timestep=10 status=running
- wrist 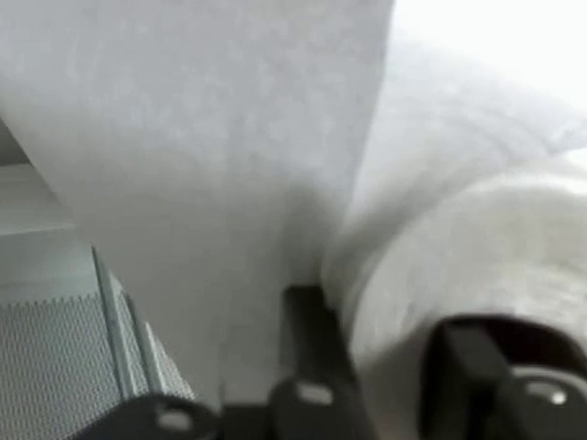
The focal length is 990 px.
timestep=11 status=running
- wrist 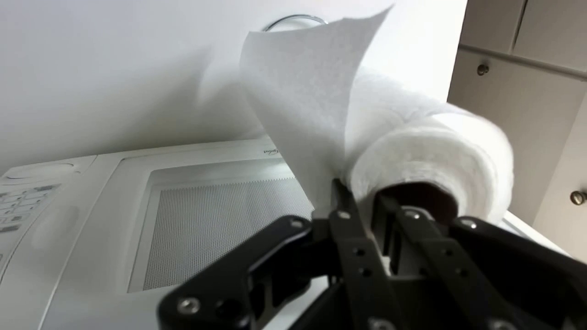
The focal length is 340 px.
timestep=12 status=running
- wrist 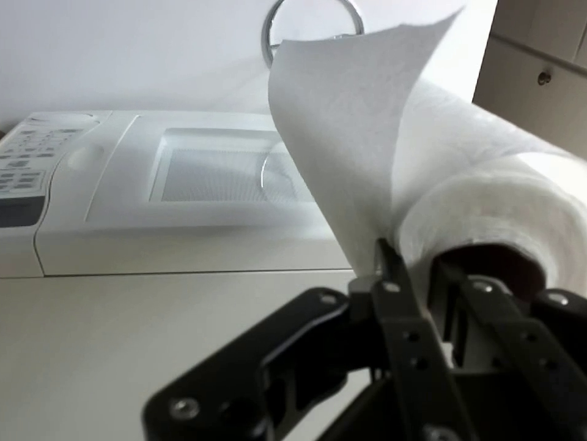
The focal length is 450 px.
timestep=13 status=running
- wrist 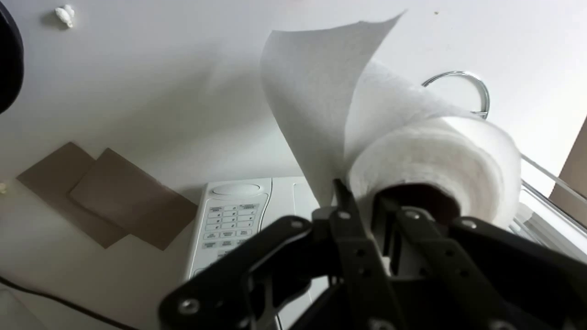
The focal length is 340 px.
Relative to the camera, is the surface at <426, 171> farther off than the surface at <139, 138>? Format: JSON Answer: {"value": false}
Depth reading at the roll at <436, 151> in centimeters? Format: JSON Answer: {"value_cm": 14.6}
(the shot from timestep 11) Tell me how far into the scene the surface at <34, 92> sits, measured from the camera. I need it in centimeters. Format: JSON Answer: {"value_cm": 37.9}
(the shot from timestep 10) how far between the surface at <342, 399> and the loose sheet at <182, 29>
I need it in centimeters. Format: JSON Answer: {"value_cm": 9.2}
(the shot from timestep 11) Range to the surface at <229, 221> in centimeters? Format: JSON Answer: {"value_cm": 30.5}
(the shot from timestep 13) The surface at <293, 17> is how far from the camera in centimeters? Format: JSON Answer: {"value_cm": 41.2}
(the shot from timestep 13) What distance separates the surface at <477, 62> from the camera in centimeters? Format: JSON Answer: {"value_cm": 46.8}
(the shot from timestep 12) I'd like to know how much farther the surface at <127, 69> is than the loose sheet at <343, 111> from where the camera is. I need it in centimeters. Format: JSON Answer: {"value_cm": 38.2}
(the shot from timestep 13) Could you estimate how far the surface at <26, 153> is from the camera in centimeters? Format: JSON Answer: {"value_cm": 45.7}
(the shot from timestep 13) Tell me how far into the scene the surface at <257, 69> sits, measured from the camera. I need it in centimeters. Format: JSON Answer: {"value_cm": 43.8}
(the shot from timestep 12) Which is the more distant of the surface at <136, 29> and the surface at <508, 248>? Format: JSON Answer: {"value": "surface at <136, 29>"}
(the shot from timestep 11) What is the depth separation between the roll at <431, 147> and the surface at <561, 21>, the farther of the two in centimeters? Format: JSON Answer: {"value_cm": 54.1}
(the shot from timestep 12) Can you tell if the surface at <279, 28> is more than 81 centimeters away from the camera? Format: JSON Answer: {"value": false}
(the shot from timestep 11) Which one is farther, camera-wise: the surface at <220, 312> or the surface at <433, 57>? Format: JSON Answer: {"value": "surface at <433, 57>"}
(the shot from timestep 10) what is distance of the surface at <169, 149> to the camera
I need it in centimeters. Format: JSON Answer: {"value_cm": 18.7}
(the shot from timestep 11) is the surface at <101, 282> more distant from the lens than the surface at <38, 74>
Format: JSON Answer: {"value": false}
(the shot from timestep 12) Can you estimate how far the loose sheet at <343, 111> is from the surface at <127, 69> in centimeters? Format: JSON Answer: {"value_cm": 46.5}
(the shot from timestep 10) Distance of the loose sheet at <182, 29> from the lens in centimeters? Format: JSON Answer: {"value_cm": 19.2}
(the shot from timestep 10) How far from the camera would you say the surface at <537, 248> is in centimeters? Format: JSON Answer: {"value_cm": 14.8}
